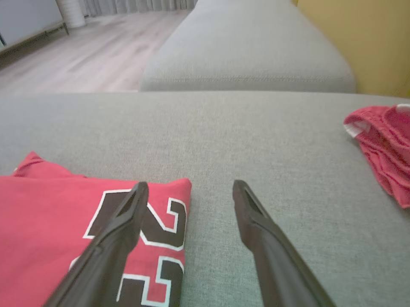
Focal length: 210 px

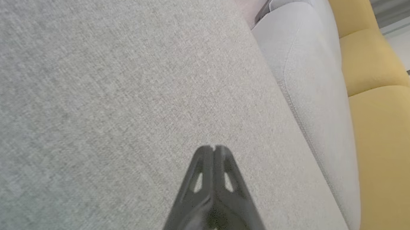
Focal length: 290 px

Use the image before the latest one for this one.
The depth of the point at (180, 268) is 13.8cm.
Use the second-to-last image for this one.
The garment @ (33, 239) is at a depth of 14.3cm.
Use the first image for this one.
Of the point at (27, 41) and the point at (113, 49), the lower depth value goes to the point at (113, 49).
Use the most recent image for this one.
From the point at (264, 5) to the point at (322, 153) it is 169.1cm.
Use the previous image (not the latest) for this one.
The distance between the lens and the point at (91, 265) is 5.8cm.
